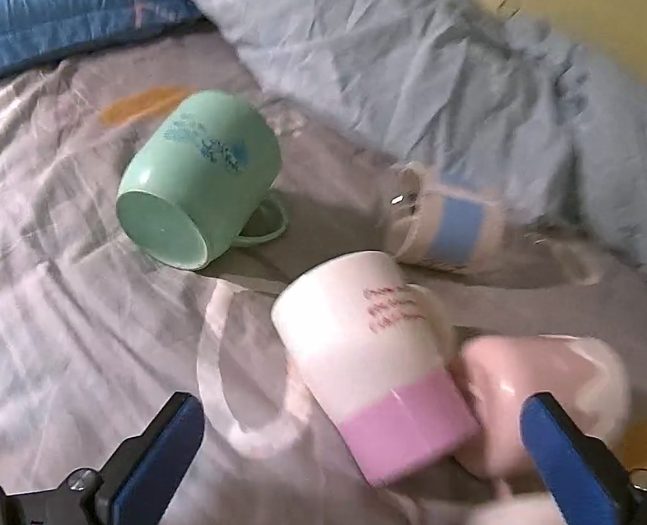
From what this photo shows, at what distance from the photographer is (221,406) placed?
19.7 centimetres

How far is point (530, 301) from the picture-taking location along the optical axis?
1.079 ft

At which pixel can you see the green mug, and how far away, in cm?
[199, 177], 21.1 cm

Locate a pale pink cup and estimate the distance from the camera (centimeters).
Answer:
(518, 374), 17.5 centimeters

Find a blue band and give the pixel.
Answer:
(445,221)

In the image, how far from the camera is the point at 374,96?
15.66 inches

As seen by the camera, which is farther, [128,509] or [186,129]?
[186,129]

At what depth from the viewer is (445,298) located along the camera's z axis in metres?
0.305

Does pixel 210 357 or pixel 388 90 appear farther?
pixel 388 90

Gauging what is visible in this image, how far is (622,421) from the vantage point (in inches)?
6.73

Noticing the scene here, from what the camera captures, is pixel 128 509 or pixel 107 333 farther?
pixel 107 333

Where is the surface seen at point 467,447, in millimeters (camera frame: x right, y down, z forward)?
(77, 101, 189)

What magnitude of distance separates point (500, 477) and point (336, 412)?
95 millimetres

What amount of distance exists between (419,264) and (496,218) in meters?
0.073

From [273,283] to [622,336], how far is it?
14.32 inches

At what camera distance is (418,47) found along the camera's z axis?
1.252ft

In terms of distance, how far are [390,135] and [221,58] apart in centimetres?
27.8

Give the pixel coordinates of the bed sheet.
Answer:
(9, 312)

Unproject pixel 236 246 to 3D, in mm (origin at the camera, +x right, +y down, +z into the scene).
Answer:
(-62, -12, 277)

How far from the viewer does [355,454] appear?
0.185m

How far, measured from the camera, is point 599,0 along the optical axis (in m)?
0.505
